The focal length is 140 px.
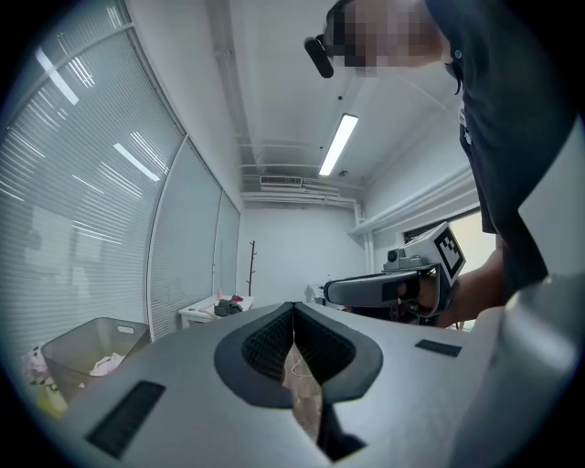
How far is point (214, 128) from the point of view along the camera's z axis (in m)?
1.452

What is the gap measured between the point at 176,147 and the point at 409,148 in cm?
349.2

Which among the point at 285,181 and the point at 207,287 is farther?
the point at 285,181

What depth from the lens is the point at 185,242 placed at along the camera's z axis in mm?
1167

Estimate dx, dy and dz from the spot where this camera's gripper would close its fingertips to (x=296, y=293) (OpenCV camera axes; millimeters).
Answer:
(81, 1246, 2749)

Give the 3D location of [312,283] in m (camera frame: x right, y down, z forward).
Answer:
(0.437, 1.106, 2.954)

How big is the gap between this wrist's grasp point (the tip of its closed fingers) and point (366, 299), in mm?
69

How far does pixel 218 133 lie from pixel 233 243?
6.362ft

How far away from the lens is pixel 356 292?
0.421ft

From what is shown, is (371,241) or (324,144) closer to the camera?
(324,144)

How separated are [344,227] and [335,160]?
1.850 m

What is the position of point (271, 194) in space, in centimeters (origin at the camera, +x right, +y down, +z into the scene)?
(-46.3, -90.2, 301.6)

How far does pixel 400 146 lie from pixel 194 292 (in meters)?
4.040

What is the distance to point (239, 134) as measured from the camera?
7.226ft

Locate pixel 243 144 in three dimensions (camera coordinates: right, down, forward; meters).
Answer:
(-0.894, -1.639, 2.191)

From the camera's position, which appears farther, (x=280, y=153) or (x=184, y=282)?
(x=280, y=153)

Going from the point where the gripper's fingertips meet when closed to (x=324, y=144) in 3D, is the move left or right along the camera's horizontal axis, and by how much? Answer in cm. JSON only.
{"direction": "right", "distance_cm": 59.7}

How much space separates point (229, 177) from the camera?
7.396ft

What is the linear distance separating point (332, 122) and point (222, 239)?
266.8cm

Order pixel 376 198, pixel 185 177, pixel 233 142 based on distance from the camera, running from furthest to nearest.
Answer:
1. pixel 376 198
2. pixel 233 142
3. pixel 185 177

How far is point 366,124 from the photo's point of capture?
181.5 cm

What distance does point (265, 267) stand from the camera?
9.612 ft

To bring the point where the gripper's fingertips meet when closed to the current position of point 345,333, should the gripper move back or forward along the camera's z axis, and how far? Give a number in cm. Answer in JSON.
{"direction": "back", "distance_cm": 5.2}

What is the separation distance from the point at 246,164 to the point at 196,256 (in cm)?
241.7

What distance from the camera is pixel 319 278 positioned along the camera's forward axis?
3.002m

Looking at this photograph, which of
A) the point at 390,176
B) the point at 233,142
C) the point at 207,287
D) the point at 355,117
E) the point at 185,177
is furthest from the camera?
the point at 390,176

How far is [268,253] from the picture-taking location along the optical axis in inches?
119.00
